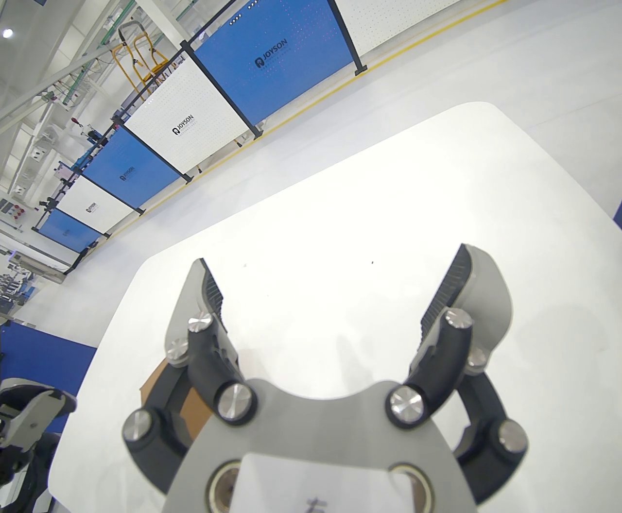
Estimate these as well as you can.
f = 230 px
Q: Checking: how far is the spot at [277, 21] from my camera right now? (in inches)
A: 86.1 inches
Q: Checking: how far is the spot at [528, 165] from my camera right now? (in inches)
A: 10.6 inches
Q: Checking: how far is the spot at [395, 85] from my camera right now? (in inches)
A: 79.0 inches
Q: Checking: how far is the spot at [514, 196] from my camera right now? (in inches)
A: 10.2 inches
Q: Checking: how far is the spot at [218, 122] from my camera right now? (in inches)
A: 122.4 inches
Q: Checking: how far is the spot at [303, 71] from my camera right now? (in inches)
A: 101.9 inches
